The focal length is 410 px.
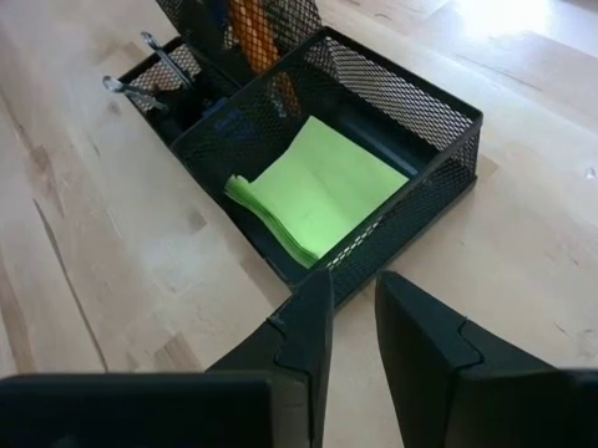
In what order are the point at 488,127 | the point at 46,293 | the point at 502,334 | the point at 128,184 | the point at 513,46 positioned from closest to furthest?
1. the point at 502,334
2. the point at 488,127
3. the point at 513,46
4. the point at 46,293
5. the point at 128,184

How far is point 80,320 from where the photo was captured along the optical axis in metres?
0.23

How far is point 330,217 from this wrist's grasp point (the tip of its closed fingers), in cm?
9.4

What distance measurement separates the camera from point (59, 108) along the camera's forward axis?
1.133 feet

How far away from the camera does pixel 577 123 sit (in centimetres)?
19.3

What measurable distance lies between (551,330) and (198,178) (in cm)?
17.5

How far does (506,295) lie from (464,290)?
0.02 m

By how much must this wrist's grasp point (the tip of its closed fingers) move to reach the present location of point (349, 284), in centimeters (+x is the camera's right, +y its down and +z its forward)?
(0.5, 0.9, 6.8)

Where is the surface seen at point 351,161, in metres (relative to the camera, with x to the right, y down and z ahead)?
(0.028, -0.033, 0.211)

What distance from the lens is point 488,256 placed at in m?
0.18

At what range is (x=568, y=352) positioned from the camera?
0.491 feet

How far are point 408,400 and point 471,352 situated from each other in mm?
24

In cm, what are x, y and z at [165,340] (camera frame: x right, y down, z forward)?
(-6.7, 5.9, 20.8)

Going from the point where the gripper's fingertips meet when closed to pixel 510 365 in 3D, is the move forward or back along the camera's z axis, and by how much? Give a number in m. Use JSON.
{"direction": "back", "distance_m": 0.050}

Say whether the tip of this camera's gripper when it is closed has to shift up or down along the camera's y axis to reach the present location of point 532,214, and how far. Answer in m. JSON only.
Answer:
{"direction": "up", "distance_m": 0.022}

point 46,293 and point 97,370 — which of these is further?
point 46,293

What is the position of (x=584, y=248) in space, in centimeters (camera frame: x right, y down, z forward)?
(12.2, 1.0, 16.5)

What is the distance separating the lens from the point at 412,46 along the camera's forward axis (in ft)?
0.84

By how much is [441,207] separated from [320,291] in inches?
4.51

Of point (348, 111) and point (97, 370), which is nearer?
point (97, 370)

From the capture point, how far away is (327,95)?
9.46 inches

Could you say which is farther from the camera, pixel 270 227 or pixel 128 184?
pixel 128 184

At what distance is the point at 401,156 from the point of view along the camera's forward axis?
21.3cm

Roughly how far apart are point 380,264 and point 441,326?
0.11 m

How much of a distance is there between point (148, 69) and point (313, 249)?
0.18 metres

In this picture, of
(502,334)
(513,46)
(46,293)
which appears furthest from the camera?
(46,293)

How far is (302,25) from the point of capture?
20.4cm
